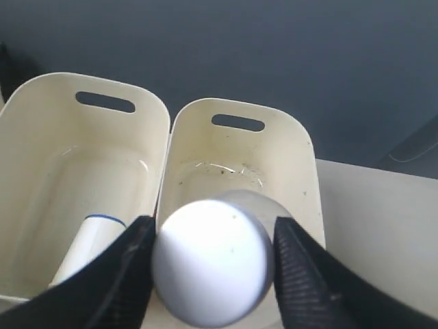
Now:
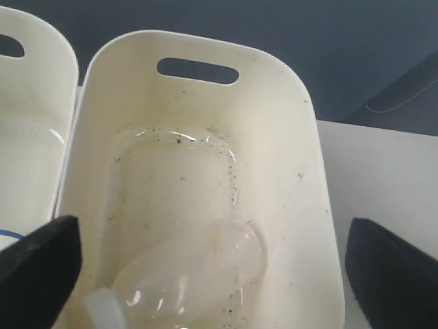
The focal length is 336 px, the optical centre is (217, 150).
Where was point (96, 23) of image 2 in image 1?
[160, 86]
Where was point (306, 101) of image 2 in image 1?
[308, 143]
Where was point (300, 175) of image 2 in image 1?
[304, 193]
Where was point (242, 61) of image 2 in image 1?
[266, 116]
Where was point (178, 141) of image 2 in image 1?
[222, 172]
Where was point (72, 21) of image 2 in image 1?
[143, 84]
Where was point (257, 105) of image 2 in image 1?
[278, 146]
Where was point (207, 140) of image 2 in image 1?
[242, 172]
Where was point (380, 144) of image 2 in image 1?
[382, 182]
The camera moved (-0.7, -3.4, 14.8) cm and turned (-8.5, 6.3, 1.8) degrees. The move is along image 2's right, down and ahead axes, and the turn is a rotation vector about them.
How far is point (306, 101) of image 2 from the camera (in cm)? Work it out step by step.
Match in image 1: (308, 143)
Lens distortion: small
Corrected for the turn = (308, 143) rotated by (8.5, -6.3, -1.8) degrees = (269, 91)
Shift in x = 269 - 306 = -37 px
Pixels from centre = 269 - 217 = 52 px
Depth = (focal length * move right - pixels from centre * move ahead) / shift = (336 * (-0.7) - 52 * 14.8) / (-37) = (-235.2 - 769.6) / (-37) = -1004.8 / (-37) = 27.2 cm
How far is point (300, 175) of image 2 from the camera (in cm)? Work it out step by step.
Match in image 1: (304, 193)
Lens distortion: small
Corrected for the turn = (304, 193) rotated by (8.5, -6.3, -1.8) degrees = (265, 140)
Shift in x = 265 - 300 = -35 px
Pixels from centre = 265 - 217 = 48 px
Depth = (focal length * move right - pixels from centre * move ahead) / shift = (336 * (-0.7) - 48 * 14.8) / (-35) = (-235.2 - 710.4) / (-35) = -945.6 / (-35) = 27.0 cm
